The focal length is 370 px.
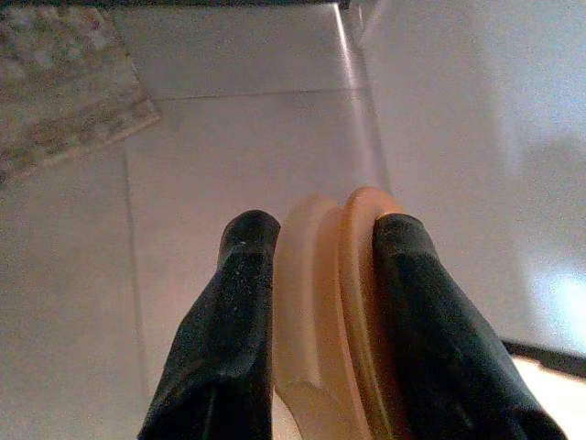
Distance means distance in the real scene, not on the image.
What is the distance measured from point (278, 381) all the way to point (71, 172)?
724 millimetres

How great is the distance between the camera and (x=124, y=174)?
0.68 meters

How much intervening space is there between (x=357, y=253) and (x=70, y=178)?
0.72 metres

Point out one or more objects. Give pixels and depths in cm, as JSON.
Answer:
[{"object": "shallow orange bowl", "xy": [326, 302], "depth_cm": 7.4}]

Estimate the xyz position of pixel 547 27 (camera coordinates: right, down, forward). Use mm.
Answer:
(240, -182, 354)

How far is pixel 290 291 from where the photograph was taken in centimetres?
7.7

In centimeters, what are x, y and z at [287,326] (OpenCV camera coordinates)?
(-0.1, 2.1, 7.2)

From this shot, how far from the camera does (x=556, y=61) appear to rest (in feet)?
1.15

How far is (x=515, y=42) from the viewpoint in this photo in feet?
1.29

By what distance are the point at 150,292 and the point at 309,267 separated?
632 mm

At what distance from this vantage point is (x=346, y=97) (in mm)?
753

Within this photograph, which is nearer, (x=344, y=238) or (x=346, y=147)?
(x=344, y=238)

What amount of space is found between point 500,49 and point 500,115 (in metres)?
0.07

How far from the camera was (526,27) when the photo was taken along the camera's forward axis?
0.38 metres

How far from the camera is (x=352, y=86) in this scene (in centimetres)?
75.9

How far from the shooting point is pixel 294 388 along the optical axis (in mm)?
68

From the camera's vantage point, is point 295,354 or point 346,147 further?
point 346,147

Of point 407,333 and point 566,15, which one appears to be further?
point 566,15
